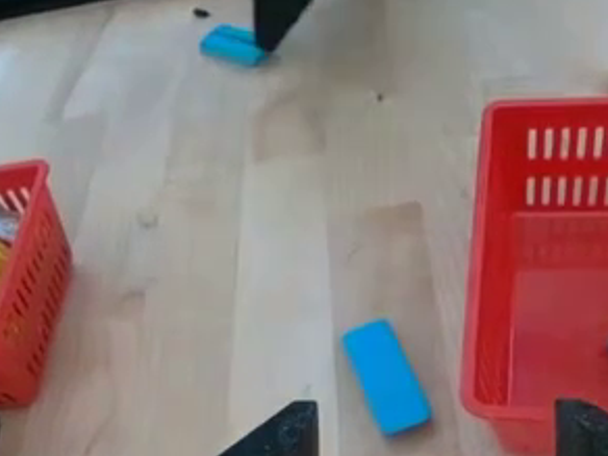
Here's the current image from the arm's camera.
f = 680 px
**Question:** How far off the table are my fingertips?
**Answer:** about 14.5 centimeters

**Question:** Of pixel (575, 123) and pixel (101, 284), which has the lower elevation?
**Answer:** pixel (101, 284)

